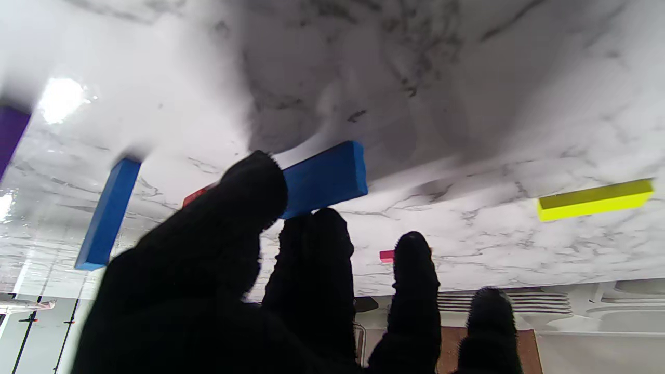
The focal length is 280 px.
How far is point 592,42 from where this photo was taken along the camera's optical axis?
65mm

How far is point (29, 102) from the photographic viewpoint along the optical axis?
86mm

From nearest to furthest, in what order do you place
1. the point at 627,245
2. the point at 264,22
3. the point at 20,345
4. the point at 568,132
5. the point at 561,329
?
1. the point at 264,22
2. the point at 568,132
3. the point at 627,245
4. the point at 561,329
5. the point at 20,345

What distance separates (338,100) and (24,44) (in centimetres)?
8.0

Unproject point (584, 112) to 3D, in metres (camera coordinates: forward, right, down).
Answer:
(0.087, 0.080, -0.027)

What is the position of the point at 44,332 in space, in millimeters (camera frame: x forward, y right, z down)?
(3154, -3204, 1520)

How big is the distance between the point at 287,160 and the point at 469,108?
0.221 ft

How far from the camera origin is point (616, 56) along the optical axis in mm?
68

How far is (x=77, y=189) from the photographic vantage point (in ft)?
0.468

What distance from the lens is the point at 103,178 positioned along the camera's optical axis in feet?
0.431

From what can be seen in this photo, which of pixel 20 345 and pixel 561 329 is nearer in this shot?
pixel 561 329

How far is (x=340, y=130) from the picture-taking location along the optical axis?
0.097 m

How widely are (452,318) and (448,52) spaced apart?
1.879 ft

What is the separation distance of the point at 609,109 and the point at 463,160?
0.044m

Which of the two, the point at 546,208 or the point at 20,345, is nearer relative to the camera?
the point at 546,208

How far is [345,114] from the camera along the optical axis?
90 millimetres

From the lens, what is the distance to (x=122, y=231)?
0.677 feet

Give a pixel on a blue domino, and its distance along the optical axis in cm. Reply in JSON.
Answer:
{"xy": [324, 178], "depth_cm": 11.0}
